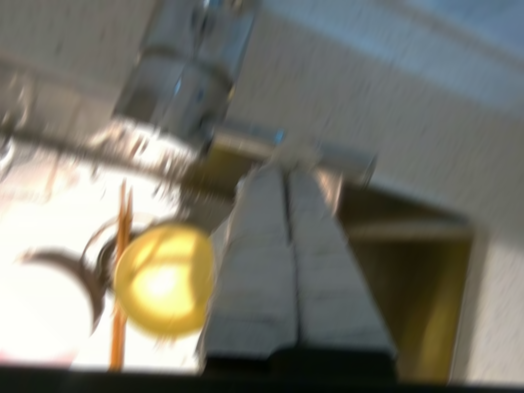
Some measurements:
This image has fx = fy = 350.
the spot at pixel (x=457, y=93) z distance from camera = 29.2 centimetres
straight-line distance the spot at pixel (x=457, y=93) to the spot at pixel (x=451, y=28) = 6.9 centimetres
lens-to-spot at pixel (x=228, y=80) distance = 16.0 centimetres
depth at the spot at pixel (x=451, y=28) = 23.7 centimetres
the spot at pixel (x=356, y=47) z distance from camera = 26.3 centimetres
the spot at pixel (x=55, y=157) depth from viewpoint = 38.9 centimetres
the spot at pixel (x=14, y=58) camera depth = 19.7 centimetres
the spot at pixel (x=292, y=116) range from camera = 24.7 centimetres
